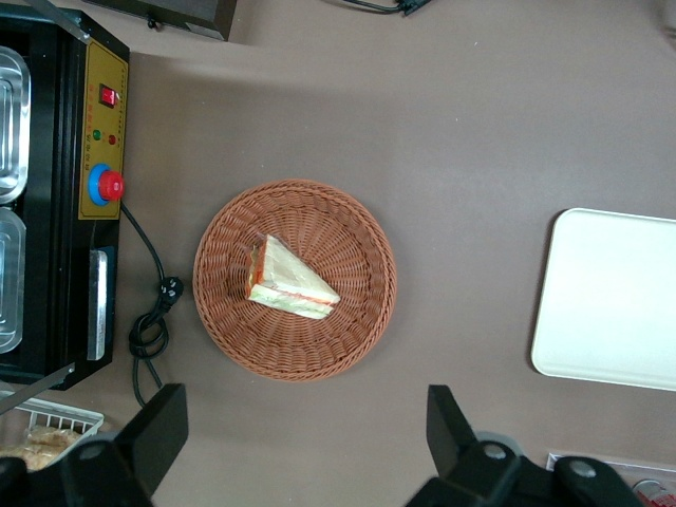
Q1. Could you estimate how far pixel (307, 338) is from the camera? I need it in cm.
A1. That's 63.6 centimeters.

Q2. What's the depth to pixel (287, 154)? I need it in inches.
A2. Pixel (287, 154) sits about 24.5 inches away.

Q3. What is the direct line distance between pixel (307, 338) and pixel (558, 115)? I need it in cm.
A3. Straight line: 50.7 centimeters.

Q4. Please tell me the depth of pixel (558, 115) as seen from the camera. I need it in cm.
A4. 61.0 centimeters or so.

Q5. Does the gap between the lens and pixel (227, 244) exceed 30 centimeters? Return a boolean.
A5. true

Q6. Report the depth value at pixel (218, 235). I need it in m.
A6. Somewhere near 0.591 meters.

